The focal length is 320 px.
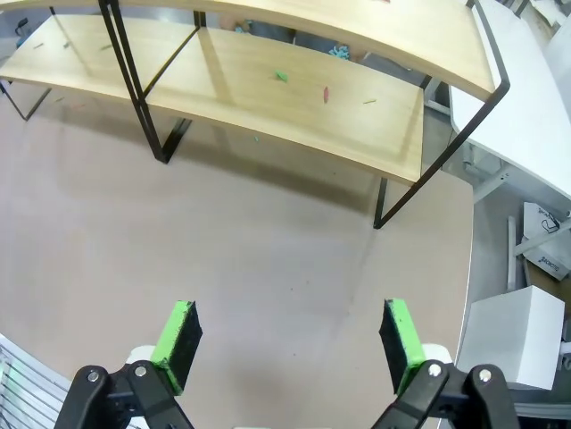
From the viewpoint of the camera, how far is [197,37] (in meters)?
0.463

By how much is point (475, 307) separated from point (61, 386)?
1629 millimetres

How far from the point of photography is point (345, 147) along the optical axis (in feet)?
1.331

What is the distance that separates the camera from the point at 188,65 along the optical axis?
43.6cm

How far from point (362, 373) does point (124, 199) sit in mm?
489

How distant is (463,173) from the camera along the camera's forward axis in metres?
1.604

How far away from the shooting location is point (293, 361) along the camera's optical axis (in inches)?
17.74

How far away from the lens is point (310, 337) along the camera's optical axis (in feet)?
1.531

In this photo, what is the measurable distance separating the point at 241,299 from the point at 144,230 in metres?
0.198

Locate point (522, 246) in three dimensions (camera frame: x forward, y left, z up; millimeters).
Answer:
(1387, -1270, -138)

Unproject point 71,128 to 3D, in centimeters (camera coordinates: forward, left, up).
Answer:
(55.5, 44.9, 19.4)

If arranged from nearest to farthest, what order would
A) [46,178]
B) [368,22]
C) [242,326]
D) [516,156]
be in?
[368,22]
[242,326]
[46,178]
[516,156]

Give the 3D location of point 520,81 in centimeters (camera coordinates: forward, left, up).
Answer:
(81.7, -80.8, 47.4)

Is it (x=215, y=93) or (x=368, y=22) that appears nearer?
(x=368, y=22)

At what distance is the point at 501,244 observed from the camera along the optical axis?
1500 mm

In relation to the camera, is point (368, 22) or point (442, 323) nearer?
point (368, 22)

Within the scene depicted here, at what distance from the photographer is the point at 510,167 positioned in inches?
30.47

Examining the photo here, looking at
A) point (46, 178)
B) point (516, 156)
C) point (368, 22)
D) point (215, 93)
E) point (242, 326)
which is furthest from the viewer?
point (516, 156)

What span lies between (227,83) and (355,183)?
0.934 feet

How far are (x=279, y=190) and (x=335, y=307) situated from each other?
0.706 feet

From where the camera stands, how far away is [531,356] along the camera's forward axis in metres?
0.876

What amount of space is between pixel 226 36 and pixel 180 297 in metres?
0.429

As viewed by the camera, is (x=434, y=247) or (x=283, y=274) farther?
(x=434, y=247)
